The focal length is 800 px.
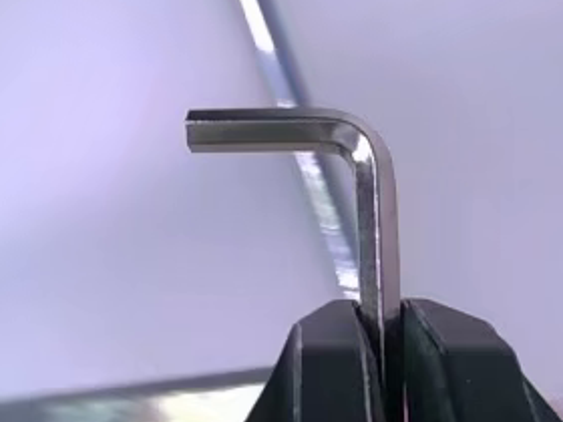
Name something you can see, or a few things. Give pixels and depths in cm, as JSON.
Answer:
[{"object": "loose hex key", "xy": [358, 181], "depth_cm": 9.8}]

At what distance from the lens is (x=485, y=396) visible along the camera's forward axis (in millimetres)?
71

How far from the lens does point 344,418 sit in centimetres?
7.0

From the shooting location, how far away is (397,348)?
89 mm

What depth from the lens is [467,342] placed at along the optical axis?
78 millimetres
